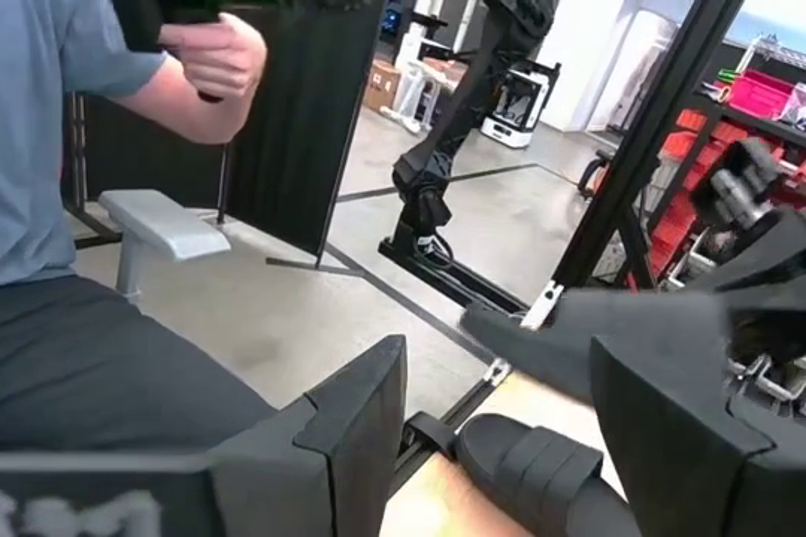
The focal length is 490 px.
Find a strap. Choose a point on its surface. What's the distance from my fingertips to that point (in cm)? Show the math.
Where the fingertips would meet: at (497, 357), depth ≈ 10.9 cm
Strap: at (548, 463), depth ≈ 42.1 cm
Forward = object depth − fingertip depth = 42.1 − 10.9 = 31.2 cm
Right of the fingertips ≈ 7.5 cm
Down from the fingertips ≈ 14.5 cm
Distance = √(forward² + right² + down²) = √(31.2² + 7.5² + 14.5²) = 35.2 cm
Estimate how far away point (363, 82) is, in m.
1.842
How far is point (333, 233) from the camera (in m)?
2.549
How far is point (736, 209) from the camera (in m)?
0.296
